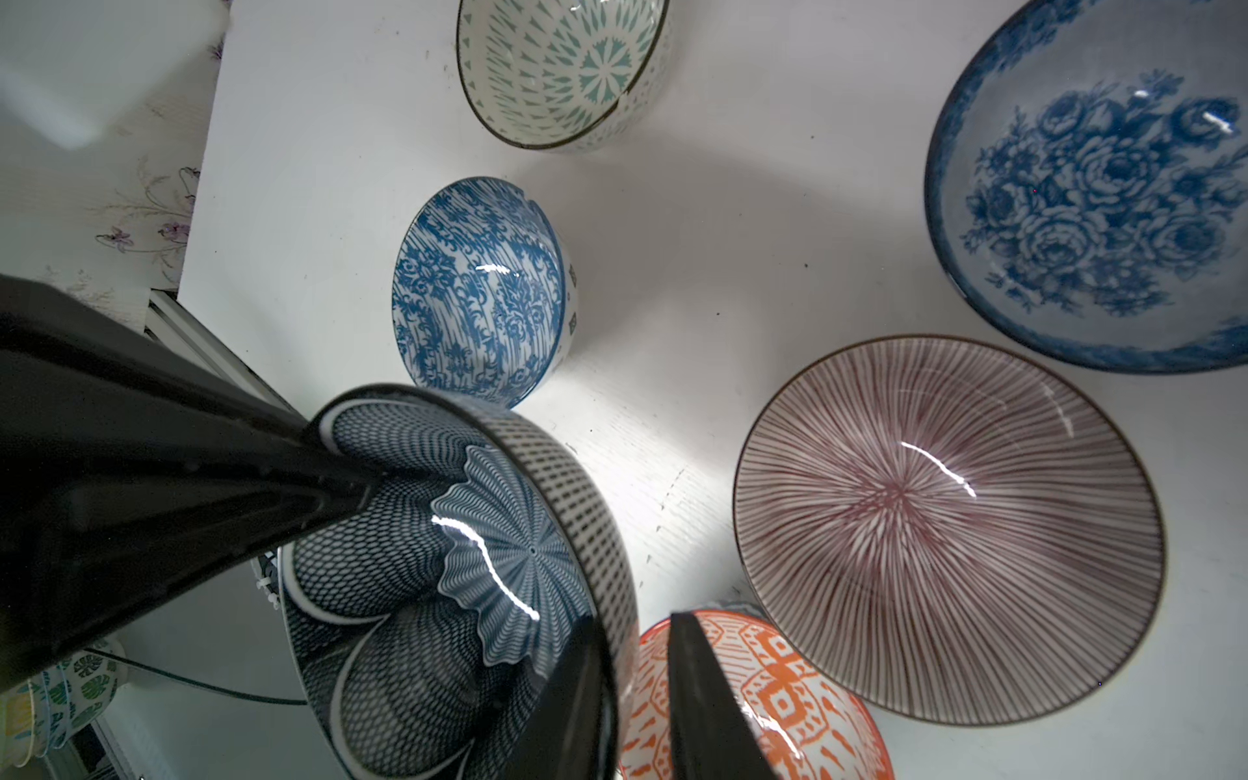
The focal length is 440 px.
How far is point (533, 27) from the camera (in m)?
0.244
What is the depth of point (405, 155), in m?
0.324
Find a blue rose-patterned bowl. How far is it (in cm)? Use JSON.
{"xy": [1095, 188], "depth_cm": 16.5}
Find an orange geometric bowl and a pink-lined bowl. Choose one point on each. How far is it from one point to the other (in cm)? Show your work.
Orange geometric bowl: pixel (777, 695), depth ≈ 21.8 cm
Pink-lined bowl: pixel (944, 528), depth ≈ 17.1 cm
Difference in the image plane ≈ 10.4 cm
Depth difference = 21.8 - 17.1 = 4.7 cm
Straight-line distance = sqrt(difference in the image plane^2 + depth difference^2) = sqrt(10.4^2 + 4.7^2) = 11.4 cm
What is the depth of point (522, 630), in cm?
14.2
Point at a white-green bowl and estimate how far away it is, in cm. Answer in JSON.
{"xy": [561, 69], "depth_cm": 25.5}
